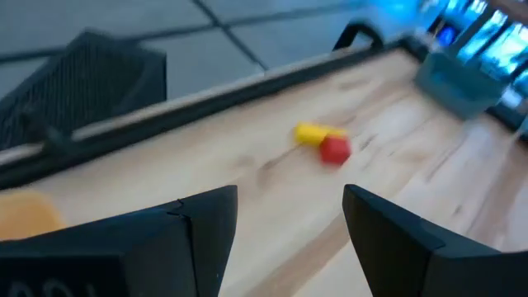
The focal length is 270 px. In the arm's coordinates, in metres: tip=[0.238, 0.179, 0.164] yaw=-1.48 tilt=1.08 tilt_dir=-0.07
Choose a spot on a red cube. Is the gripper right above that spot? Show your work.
Red cube: pixel (334, 148)
Going straight down, the gripper lands at: (222, 293)
Offset right in the picture ≈ 0.122 m
Offset up in the picture ≈ 0.171 m
Picture right, in the arm's axes = (cos(yaw), sin(yaw)) = (cos(-1.48), sin(-1.48)) = (0.091, -0.996)
Picture up, in the arm's axes = (-sin(yaw), cos(yaw)) = (0.996, 0.091)
Move = offset right × picture right + offset up × picture up = 0.122 × (0.091, -0.996) + 0.171 × (0.996, 0.091) = (0.181, -0.106) m
New position = tip + move = (0.238, 0.179) + (0.181, -0.106) = (0.419, 0.073) m
Distance to move = √(0.181² + (-0.106)²) = 0.210 m
Lined up (within 0.02 m)? 0.210 ≥ 0.02, so no
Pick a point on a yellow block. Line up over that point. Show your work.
Yellow block: pixel (310, 132)
Going straight down, the gripper lands at: (222, 293)
Offset right in the picture ≈ 0.096 m
Offset up in the picture ≈ 0.201 m
Picture right, in the arm's axes = (cos(yaw), sin(yaw)) = (cos(-1.48), sin(-1.48)) = (0.091, -0.996)
Picture up, in the arm's axes = (-sin(yaw), cos(yaw)) = (0.996, 0.091)
Move = offset right × picture right + offset up × picture up = 0.096 × (0.091, -0.996) + 0.201 × (0.996, 0.091) = (0.209, -0.077) m
New position = tip + move = (0.238, 0.179) + (0.209, -0.077) = (0.447, 0.102) m
Distance to move = √(0.209² + (-0.077)²) = 0.223 m
Lined up to begin with (within 0.02 m)? 0.223 ≥ 0.02, so no
